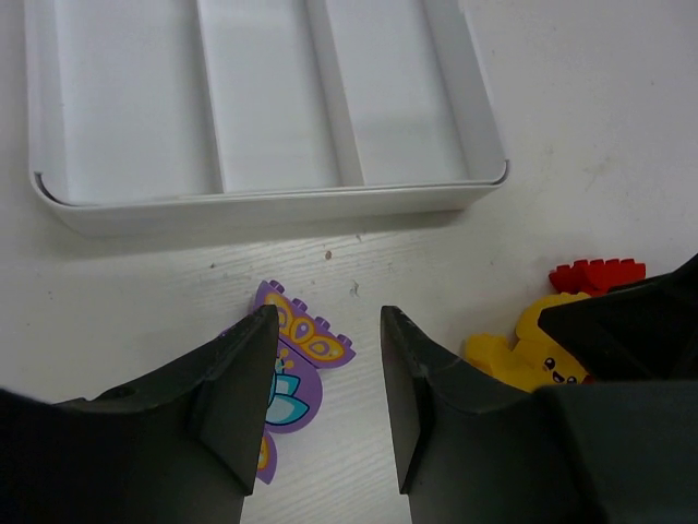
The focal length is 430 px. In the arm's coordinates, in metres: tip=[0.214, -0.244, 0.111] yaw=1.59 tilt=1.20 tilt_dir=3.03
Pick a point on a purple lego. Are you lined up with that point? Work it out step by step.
Purple lego: at (299, 337)
Where the gripper would land if lowered vertically: (292, 340)
Error right in the picture ~ 0.004 m
Error up in the picture ~ 0.001 m
Picture right, in the arm's axes = (cos(yaw), sin(yaw)) = (cos(1.59), sin(1.59)) = (-0.019, 1.000)
Picture up, in the arm's axes = (-sin(yaw), cos(yaw)) = (-1.000, -0.019)
Move = error right * picture right + error up * picture up = 0.004 * (-0.019, 1.000) + 0.001 * (-1.000, -0.019) = (-0.001, 0.004) m
Target = tip + move = (0.214, -0.244) + (-0.001, 0.004) = (0.213, -0.240) m
Distance to move = sqrt((-0.001)**2 + 0.004**2) = 0.004 m
Lined up (within 0.02 m)? 0.004 < 0.02, so yes
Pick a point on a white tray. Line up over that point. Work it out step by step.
White tray: at (274, 206)
Where the gripper would land if lowered vertically: (292, 340)
Error right in the picture ~ -0.013 m
Error up in the picture ~ 0.071 m
Picture right, in the arm's axes = (cos(yaw), sin(yaw)) = (cos(1.59), sin(1.59)) = (-0.019, 1.000)
Picture up, in the arm's axes = (-sin(yaw), cos(yaw)) = (-1.000, -0.019)
Move = error right * picture right + error up * picture up = -0.013 * (-0.019, 1.000) + 0.071 * (-1.000, -0.019) = (-0.071, -0.014) m
Target = tip + move = (0.214, -0.244) + (-0.071, -0.014) = (0.143, -0.258) m
Distance to move = sqrt((-0.071)**2 + (-0.014)**2) = 0.072 m
Lined up before the move (within 0.02 m)? 0.072 >= 0.02, so no
